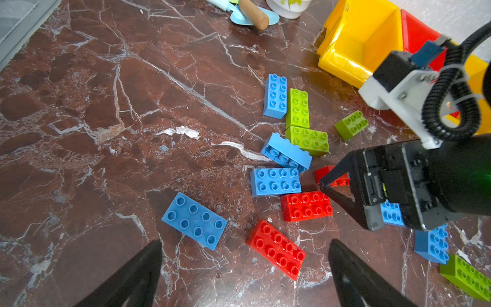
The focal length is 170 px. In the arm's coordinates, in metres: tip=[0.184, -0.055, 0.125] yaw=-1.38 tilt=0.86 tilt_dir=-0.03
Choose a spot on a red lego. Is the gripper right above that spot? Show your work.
Red lego: at (268, 242)
Spot straight below the gripper: (218, 238)
Error right in the picture ≈ 0.059 m
Error up in the picture ≈ -0.005 m
Picture right, in the arm's axes = (cos(yaw), sin(yaw)) = (cos(-1.38), sin(-1.38)) = (0.190, -0.982)
Picture up, in the arm's axes = (-sin(yaw), cos(yaw)) = (0.982, 0.190)
Move = error right × picture right + error up × picture up = 0.059 × (0.190, -0.982) + (-0.005) × (0.982, 0.190) = (0.006, -0.059) m
Target = tip + move = (0.184, -0.055) + (0.006, -0.059) = (0.190, -0.114) m
Length of the move = √(0.006² + (-0.059)²) = 0.059 m
Lined up (within 0.02 m)? 0.059 ≥ 0.02, so no
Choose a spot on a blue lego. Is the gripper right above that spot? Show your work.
Blue lego: at (271, 181)
Spot straight below the gripper: (218, 238)
Error right in the picture ≈ 0.067 m
Error up in the picture ≈ 0.061 m
Picture right, in the arm's axes = (cos(yaw), sin(yaw)) = (cos(-1.38), sin(-1.38)) = (0.190, -0.982)
Picture up, in the arm's axes = (-sin(yaw), cos(yaw)) = (0.982, 0.190)
Move = error right × picture right + error up × picture up = 0.067 × (0.190, -0.982) + 0.061 × (0.982, 0.190) = (0.073, -0.054) m
Target = tip + move = (0.184, -0.055) + (0.073, -0.054) = (0.257, -0.109) m
Length of the move = √(0.073² + (-0.054)²) = 0.091 m
Lined up (within 0.02 m)? 0.091 ≥ 0.02, so no
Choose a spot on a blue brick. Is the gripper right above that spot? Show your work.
Blue brick: at (188, 216)
Spot straight below the gripper: (218, 238)
Error right in the picture ≈ -0.034 m
Error up in the picture ≈ 0.021 m
Picture right, in the arm's axes = (cos(yaw), sin(yaw)) = (cos(-1.38), sin(-1.38)) = (0.190, -0.982)
Picture up, in the arm's axes = (-sin(yaw), cos(yaw)) = (0.982, 0.190)
Move = error right × picture right + error up × picture up = -0.034 × (0.190, -0.982) + 0.021 × (0.982, 0.190) = (0.014, 0.037) m
Target = tip + move = (0.184, -0.055) + (0.014, 0.037) = (0.198, -0.018) m
Length of the move = √(0.014² + 0.037²) = 0.040 m
Lined up (within 0.02 m)? 0.040 ≥ 0.02, so no
